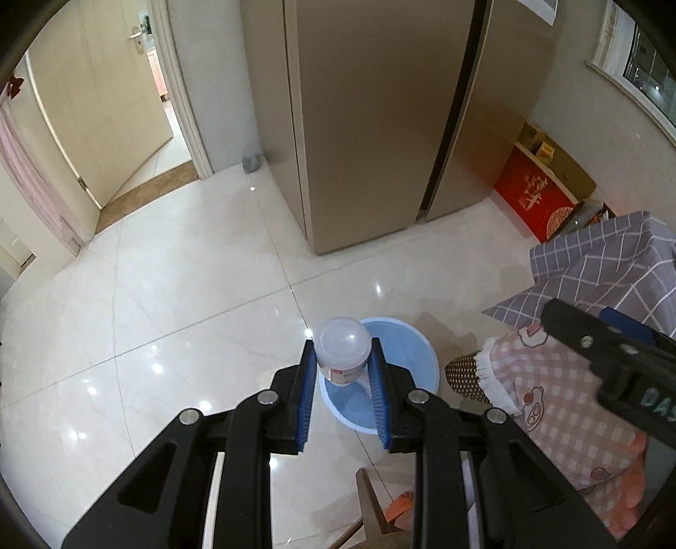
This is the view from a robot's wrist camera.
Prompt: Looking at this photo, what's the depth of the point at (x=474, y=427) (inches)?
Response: Close to 2.5 in.

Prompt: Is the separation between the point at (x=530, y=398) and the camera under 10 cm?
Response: No

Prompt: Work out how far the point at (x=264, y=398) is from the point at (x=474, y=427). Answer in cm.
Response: Roughly 6.7 cm in a straight line.

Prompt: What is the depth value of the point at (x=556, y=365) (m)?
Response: That's 0.212 m.

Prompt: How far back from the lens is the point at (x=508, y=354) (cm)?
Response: The depth is 27.8 cm.

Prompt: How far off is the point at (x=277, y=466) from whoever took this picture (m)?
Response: 0.586 m from the camera.

